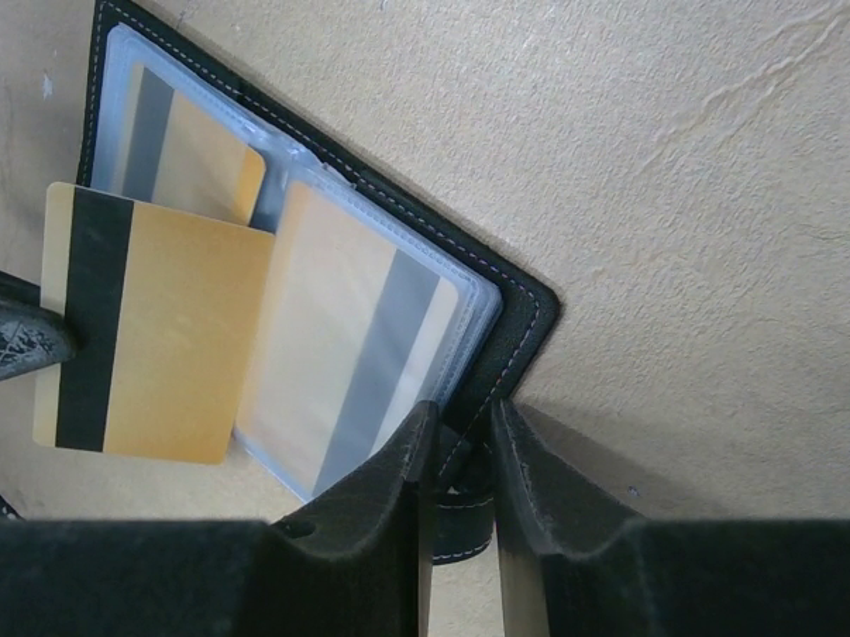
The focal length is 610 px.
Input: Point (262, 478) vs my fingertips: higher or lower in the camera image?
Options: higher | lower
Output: lower
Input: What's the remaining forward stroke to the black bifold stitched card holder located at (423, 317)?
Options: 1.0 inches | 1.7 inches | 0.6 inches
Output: 0.6 inches
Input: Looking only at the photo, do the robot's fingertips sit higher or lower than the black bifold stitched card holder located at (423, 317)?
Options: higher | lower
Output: lower
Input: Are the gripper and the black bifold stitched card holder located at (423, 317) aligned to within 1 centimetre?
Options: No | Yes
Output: No
